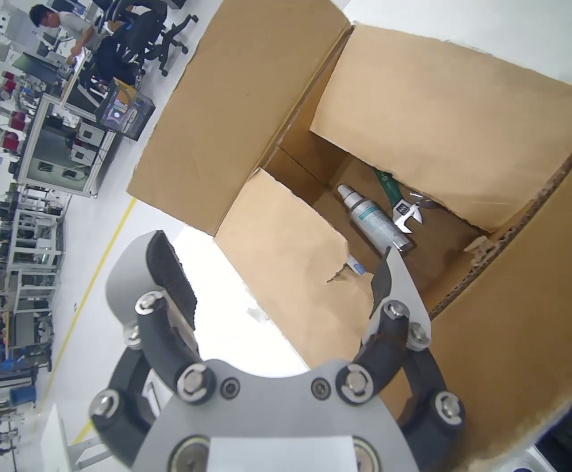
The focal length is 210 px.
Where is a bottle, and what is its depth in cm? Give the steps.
Pixel: (372, 218)
Edge pixels: (361, 230), (382, 210)
Size in the image = sqrt((382 - 361)^2 + (230 - 210)^2) = 29 px
Physical size ≈ 4.0 cm
Depth = focal length * physical size / size in the image = 210 * 4.0 / 29 = 29.0 cm
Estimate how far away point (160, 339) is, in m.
0.07
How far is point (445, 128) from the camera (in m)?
0.18
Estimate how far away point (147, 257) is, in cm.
8.7
